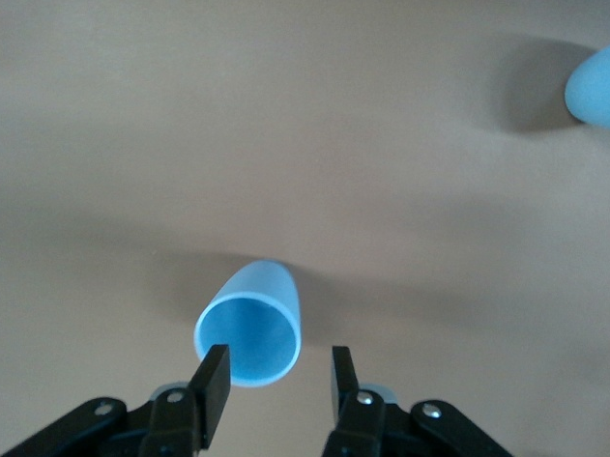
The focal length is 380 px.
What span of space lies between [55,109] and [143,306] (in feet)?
0.668

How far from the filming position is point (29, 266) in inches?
14.89

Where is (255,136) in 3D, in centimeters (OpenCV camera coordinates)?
(-4.4, -8.3, 33.7)

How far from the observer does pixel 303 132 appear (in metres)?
0.335

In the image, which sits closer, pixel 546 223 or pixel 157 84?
pixel 157 84

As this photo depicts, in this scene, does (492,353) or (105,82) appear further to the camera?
(492,353)

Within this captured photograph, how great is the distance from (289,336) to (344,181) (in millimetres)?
148

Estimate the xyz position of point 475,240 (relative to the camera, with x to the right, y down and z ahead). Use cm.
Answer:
(16.4, 1.1, 35.8)

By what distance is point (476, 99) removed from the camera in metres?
0.324

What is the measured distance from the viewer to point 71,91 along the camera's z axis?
0.331m

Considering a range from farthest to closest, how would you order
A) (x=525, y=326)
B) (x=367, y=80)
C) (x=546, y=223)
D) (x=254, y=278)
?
(x=525, y=326)
(x=546, y=223)
(x=367, y=80)
(x=254, y=278)

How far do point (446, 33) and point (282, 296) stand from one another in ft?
0.836

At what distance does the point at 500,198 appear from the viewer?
13.65 inches

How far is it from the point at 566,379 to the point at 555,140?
25.8cm

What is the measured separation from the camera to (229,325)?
0.338m

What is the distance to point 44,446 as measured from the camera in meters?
0.093

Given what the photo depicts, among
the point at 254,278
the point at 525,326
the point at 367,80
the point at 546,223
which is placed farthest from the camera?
the point at 525,326

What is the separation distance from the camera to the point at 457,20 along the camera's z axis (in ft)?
1.009

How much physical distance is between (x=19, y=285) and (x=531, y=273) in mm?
520

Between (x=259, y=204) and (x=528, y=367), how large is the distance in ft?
1.093

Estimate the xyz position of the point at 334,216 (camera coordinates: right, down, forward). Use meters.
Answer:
(0.028, -0.011, 0.356)

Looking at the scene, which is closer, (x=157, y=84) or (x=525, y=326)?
(x=157, y=84)

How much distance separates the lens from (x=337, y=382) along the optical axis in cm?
12.8
